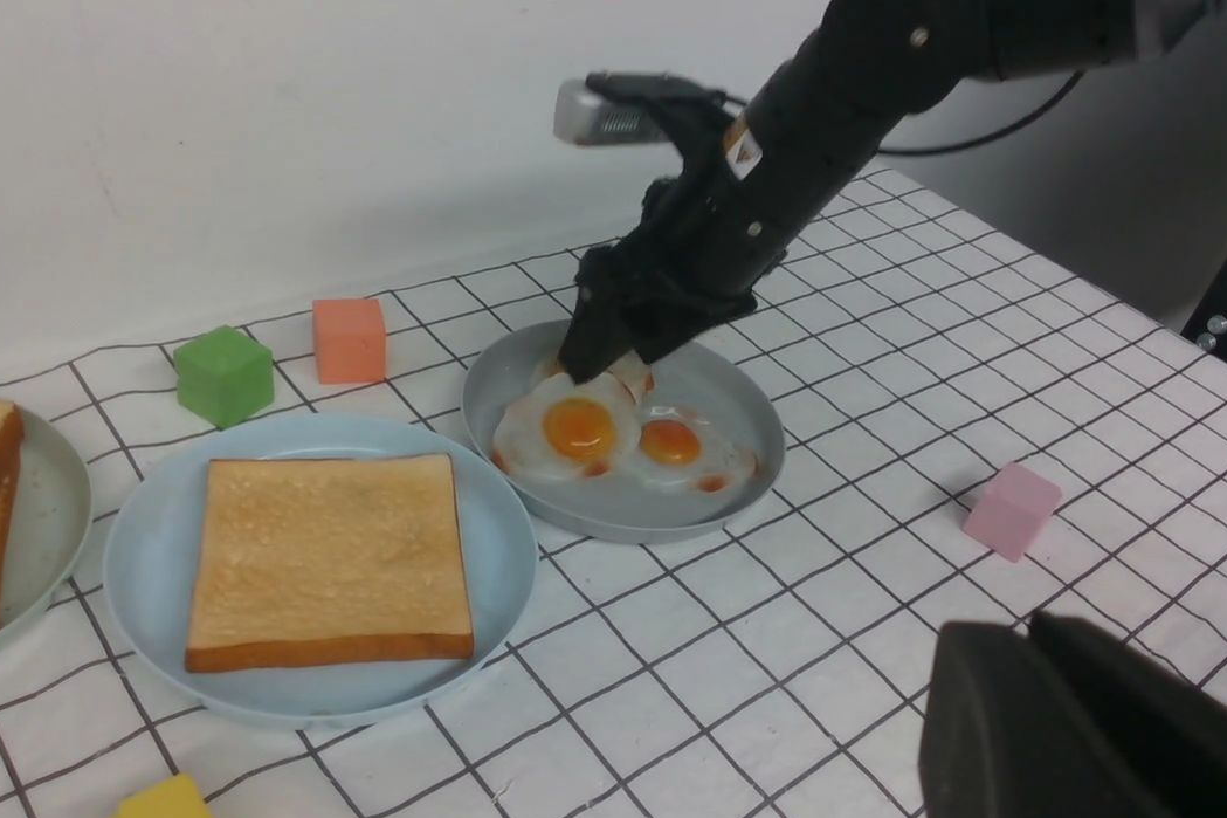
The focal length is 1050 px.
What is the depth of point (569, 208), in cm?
80.1
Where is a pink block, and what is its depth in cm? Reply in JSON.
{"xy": [1021, 495], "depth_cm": 61.7}
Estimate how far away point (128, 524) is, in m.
0.494
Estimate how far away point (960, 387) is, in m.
0.771
